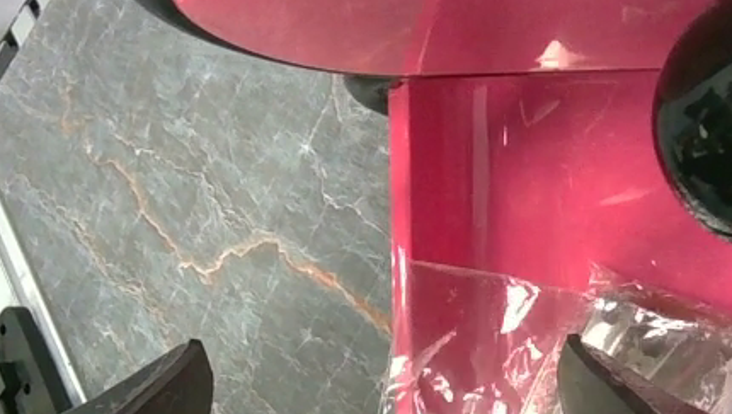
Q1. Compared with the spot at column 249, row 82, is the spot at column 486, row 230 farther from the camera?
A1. No

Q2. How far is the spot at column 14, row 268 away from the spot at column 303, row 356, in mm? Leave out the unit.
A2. 218

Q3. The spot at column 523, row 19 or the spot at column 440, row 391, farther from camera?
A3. spot at column 440, row 391

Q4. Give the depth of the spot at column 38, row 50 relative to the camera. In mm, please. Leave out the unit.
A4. 437

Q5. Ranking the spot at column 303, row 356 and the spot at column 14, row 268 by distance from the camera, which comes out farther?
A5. spot at column 14, row 268

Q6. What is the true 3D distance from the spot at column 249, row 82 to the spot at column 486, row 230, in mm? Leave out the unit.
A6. 184

